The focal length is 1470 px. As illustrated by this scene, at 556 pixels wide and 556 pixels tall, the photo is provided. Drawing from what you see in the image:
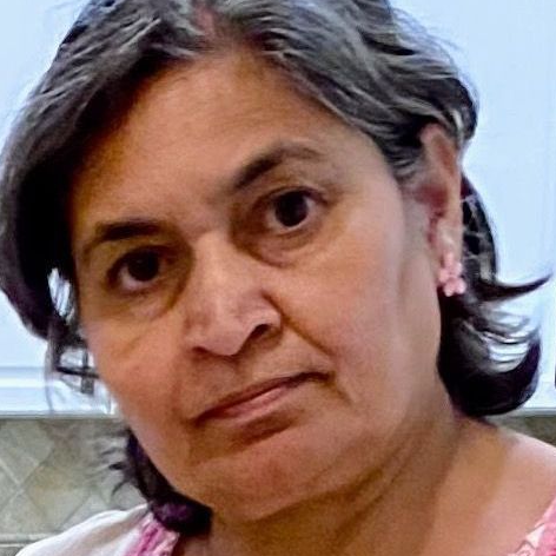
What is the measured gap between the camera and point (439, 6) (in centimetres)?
213

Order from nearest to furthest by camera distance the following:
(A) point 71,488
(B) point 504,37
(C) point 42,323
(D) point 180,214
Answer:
(D) point 180,214
(C) point 42,323
(B) point 504,37
(A) point 71,488

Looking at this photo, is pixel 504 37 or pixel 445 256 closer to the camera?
pixel 445 256

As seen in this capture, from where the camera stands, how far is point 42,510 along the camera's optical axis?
2547 mm

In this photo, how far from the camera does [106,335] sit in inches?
35.3

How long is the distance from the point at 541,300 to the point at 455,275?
108 cm

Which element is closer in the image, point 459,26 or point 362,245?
point 362,245

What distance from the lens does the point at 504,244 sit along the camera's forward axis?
211 cm

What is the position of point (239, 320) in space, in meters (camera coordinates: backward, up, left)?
(-0.82, -0.02, 0.02)

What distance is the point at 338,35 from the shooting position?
0.87m

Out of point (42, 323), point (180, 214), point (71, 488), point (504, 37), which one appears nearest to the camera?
point (180, 214)

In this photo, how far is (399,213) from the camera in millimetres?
873

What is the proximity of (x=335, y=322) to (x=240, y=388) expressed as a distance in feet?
0.22

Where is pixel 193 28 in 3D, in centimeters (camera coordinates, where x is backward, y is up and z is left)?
(-86, 14, 5)

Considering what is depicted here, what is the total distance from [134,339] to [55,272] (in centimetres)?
11

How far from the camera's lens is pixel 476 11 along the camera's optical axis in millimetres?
2119

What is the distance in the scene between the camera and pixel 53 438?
2.55m

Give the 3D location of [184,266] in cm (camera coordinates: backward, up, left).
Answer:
(-86, 1, 5)

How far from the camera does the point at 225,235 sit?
837 millimetres

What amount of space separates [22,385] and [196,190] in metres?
1.45

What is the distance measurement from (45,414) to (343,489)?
1465 millimetres

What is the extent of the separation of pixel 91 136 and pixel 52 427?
1733mm
